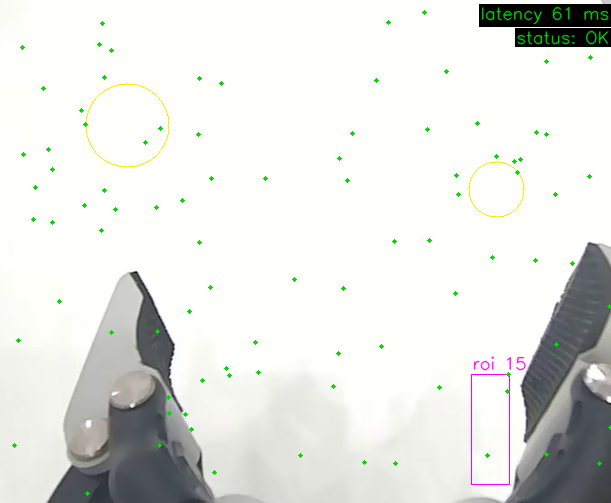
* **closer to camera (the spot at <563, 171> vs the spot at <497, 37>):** the spot at <563, 171>
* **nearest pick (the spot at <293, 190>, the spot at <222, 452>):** the spot at <222, 452>
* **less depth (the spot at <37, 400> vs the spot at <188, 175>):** the spot at <37, 400>
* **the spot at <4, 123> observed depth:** 260 mm
